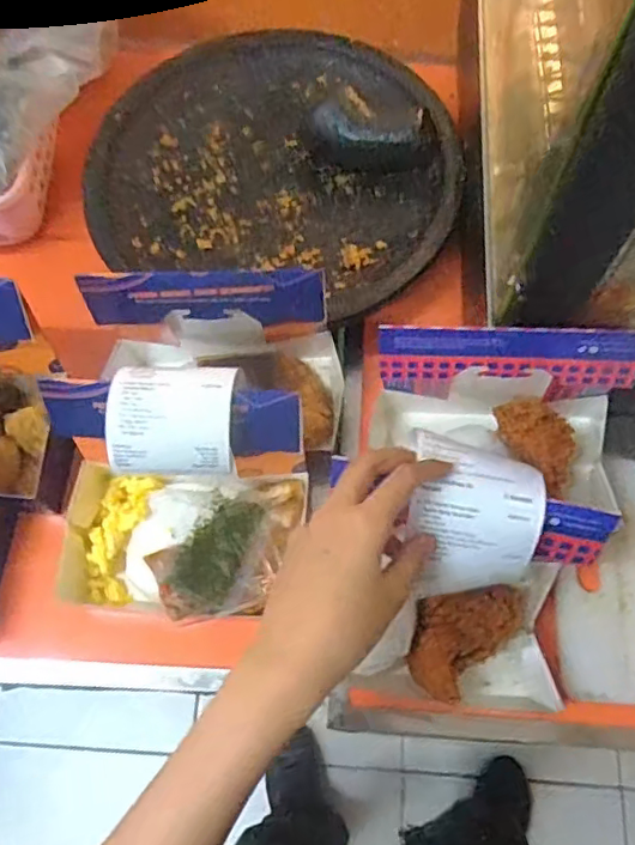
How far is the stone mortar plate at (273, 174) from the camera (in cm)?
65.1
